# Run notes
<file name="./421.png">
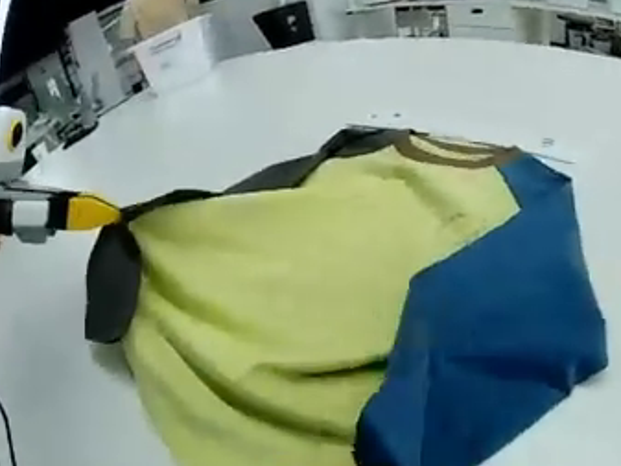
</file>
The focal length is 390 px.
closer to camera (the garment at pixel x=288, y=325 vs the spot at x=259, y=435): spot at x=259, y=435
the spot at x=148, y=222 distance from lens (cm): 31.4
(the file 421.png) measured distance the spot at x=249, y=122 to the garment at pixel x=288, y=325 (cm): 48.1
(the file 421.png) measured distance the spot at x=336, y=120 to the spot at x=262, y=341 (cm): 38.4
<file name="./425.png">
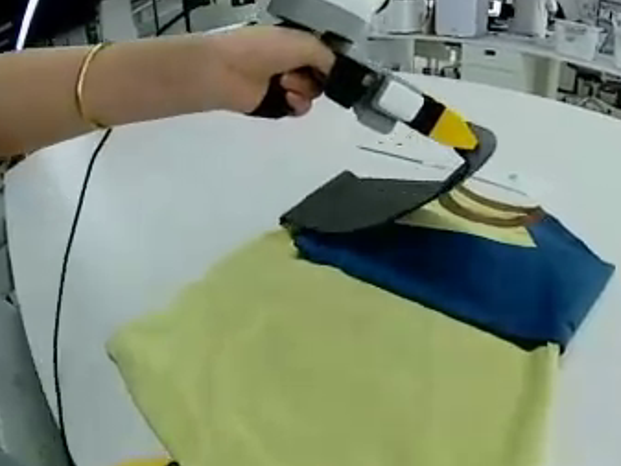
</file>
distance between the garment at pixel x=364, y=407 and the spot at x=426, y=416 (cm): 4.4
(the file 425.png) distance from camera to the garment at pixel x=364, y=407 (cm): 24.4
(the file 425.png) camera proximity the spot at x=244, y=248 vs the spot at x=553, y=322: spot at x=553, y=322
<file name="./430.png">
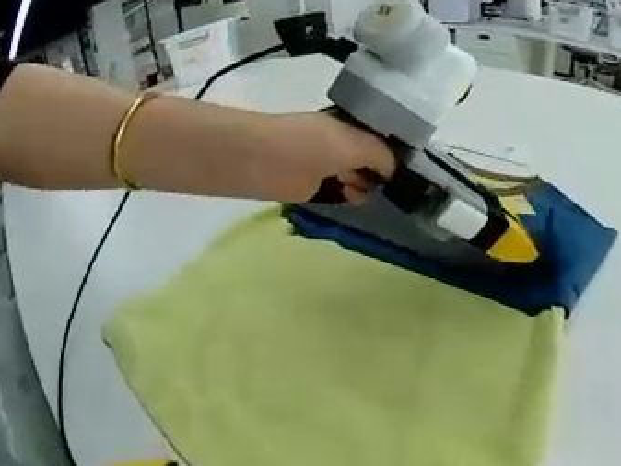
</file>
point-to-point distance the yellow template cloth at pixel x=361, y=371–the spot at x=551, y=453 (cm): 13.4
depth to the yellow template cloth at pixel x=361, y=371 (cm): 24.4
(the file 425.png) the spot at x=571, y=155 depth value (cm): 54.9
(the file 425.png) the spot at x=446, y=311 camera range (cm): 30.2
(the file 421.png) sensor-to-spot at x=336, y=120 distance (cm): 54.0
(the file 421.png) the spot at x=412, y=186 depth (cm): 34.4
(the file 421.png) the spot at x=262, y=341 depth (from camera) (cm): 23.8
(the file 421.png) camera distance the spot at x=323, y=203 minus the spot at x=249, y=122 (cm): -29.4
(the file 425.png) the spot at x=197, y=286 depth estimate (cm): 38.8
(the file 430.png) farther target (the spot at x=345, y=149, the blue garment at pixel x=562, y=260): blue garment at pixel x=562, y=260
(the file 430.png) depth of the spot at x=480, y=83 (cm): 79.5
